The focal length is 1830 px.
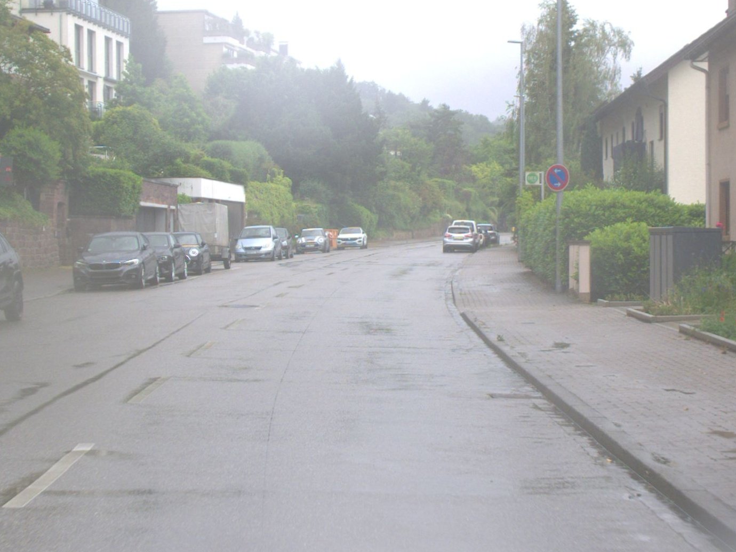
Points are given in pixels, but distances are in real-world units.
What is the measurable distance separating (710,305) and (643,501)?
684 inches

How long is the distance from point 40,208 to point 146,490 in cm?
4670

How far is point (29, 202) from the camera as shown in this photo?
55.5 metres

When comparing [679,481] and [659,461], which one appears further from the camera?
[659,461]

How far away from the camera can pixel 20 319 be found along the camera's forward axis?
31738 mm

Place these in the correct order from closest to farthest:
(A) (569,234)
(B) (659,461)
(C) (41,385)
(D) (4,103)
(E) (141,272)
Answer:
1. (B) (659,461)
2. (C) (41,385)
3. (A) (569,234)
4. (E) (141,272)
5. (D) (4,103)

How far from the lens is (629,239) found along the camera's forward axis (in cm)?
3732

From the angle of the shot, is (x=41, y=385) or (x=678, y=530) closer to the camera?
(x=678, y=530)

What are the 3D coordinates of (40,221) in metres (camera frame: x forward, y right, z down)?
(57.50, -10.35, -1.73)

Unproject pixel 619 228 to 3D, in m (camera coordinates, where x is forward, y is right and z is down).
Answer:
(37.87, 5.19, -0.99)

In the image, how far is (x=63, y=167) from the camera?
184ft

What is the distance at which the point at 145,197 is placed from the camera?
66.9m

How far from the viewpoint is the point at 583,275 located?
40191 mm

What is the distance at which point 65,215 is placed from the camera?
6050 cm

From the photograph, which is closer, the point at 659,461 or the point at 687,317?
the point at 659,461

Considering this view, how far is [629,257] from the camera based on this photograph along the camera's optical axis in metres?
37.3

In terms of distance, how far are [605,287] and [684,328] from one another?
1197 cm

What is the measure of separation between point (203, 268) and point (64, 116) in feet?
33.9

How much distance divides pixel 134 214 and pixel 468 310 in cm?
3458

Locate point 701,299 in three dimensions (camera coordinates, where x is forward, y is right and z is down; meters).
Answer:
(27.87, 5.06, 0.35)

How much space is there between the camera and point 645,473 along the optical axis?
12.3 metres

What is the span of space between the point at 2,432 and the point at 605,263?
79.9 feet

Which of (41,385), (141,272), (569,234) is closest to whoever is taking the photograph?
(41,385)
